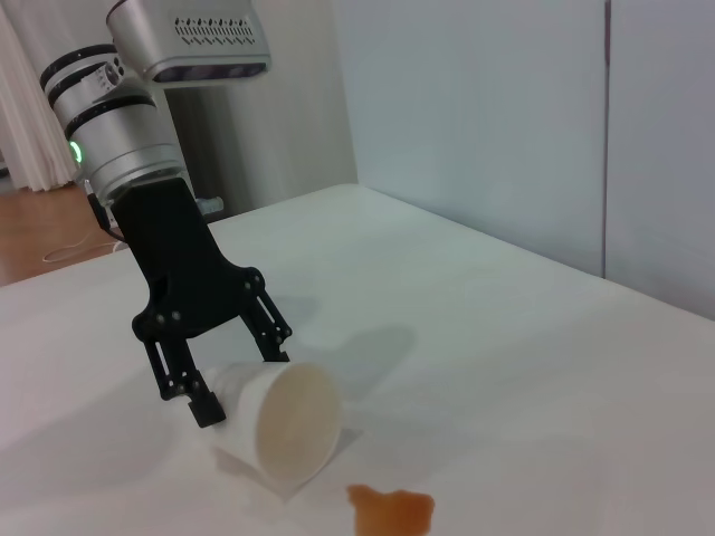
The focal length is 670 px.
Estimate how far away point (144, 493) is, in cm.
42.6
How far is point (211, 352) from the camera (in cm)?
57.5
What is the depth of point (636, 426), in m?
0.426
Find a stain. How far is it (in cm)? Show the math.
Pixel: (390, 510)
Edge pixels: (354, 510), (432, 510)
Apparent span = 432 - 354 = 78 px
True span ~ 4.5 cm
Distance = focal length * true span / apparent span = 670 * 4.5 / 78 = 38.7 cm
